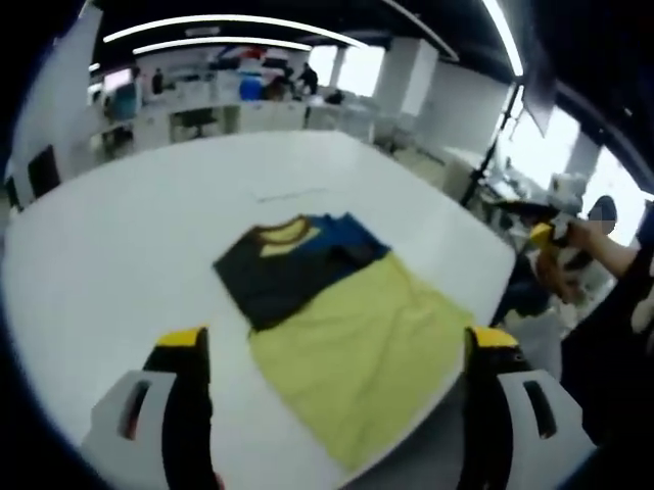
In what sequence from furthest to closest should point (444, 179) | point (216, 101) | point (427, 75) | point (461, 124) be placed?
point (461, 124) → point (427, 75) → point (444, 179) → point (216, 101)

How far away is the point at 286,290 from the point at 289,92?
2.688m

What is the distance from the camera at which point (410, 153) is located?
431.7cm

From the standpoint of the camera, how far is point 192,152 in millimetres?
667

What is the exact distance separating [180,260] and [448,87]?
5600 millimetres

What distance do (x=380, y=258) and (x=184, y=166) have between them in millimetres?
680

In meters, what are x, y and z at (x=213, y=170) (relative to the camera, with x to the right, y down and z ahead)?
(-0.387, -0.216, 0.587)

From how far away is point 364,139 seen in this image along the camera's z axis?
238.6cm

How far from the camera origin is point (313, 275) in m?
0.379

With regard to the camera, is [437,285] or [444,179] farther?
[444,179]

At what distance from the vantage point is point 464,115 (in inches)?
142.19

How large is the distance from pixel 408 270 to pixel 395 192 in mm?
372

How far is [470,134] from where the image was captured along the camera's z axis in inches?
145.13

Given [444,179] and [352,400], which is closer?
[352,400]

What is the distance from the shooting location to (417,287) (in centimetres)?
41.3

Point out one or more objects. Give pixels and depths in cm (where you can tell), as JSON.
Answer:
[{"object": "garment", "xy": [347, 336], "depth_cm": 30.6}, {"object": "white table", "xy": [123, 245]}]

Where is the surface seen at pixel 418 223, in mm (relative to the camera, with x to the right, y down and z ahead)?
(247, -48, 611)

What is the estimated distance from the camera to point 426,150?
464.4cm
